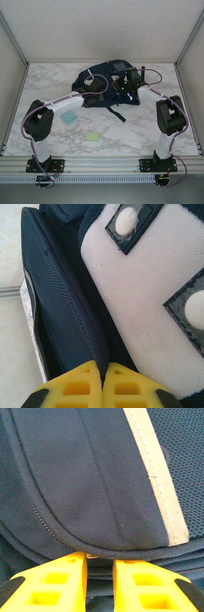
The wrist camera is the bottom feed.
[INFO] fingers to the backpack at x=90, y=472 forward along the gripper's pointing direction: 1 centimeter
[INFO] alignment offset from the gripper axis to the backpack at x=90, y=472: left 1 centimeter and up 5 centimeters
